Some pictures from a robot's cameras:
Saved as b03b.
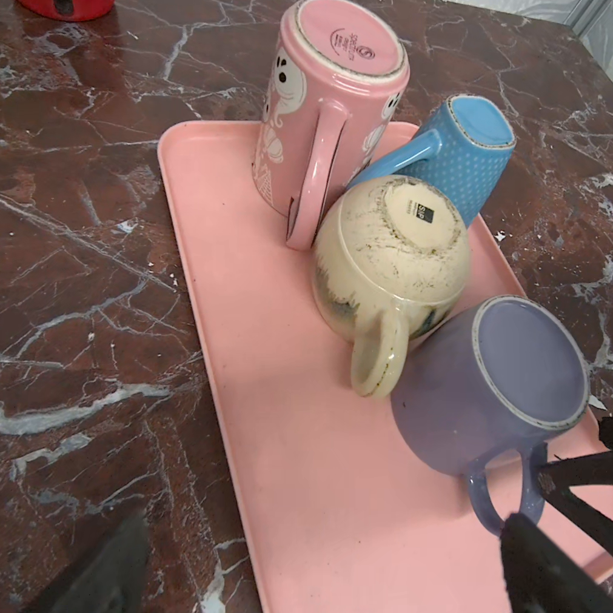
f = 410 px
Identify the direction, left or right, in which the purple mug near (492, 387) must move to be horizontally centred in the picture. left
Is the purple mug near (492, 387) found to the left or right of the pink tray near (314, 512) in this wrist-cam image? right
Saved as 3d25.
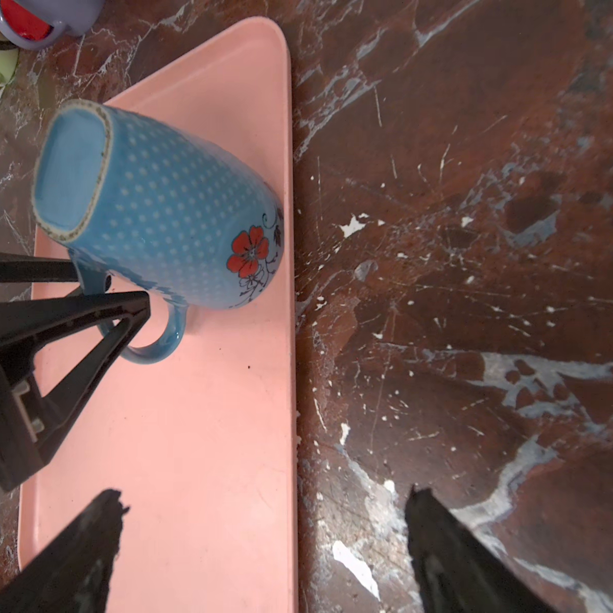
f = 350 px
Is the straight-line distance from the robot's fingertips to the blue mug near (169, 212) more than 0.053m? yep
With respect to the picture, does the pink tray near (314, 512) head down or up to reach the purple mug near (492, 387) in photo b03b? up
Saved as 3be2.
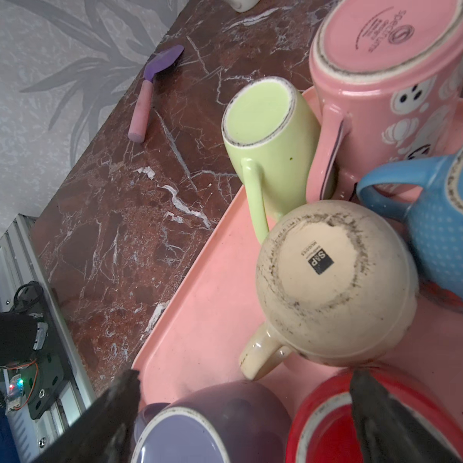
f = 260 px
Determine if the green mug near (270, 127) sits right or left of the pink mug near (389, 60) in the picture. left
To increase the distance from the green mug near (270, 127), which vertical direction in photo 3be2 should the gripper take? down
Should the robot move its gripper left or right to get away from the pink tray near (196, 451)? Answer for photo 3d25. right
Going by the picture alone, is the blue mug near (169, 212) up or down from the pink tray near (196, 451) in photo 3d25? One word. up
